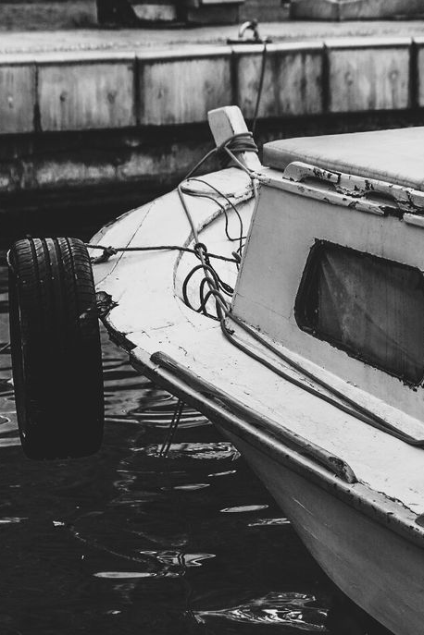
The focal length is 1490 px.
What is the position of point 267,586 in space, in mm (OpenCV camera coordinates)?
(220, 1077, 5896)

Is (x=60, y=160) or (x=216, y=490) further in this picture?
(x=60, y=160)

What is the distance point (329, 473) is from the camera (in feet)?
15.6

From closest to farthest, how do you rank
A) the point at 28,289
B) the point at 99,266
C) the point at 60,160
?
the point at 28,289
the point at 99,266
the point at 60,160

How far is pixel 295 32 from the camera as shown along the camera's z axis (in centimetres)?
1549

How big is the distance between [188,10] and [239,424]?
11.5m

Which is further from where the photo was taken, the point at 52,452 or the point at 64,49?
the point at 64,49

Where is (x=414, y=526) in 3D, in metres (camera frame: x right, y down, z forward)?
(0.60, 0.62, 4.35)

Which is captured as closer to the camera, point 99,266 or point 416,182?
point 416,182

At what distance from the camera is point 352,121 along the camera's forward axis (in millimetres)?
13463

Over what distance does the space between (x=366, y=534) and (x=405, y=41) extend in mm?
9206

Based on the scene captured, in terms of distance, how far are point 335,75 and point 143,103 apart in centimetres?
182

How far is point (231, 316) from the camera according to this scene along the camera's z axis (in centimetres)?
602

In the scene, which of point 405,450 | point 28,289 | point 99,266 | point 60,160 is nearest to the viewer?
point 405,450

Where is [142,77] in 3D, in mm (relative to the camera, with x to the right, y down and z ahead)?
(-570, -1966, 12380)

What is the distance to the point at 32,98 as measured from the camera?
12.0 metres

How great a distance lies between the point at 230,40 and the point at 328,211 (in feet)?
26.0

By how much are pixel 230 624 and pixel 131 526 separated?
1001 mm

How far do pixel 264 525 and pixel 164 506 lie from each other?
0.49m

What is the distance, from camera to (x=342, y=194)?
533 centimetres

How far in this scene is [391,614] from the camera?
4.98 m

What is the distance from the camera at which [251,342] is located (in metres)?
5.83

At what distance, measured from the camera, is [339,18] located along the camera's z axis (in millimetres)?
16937
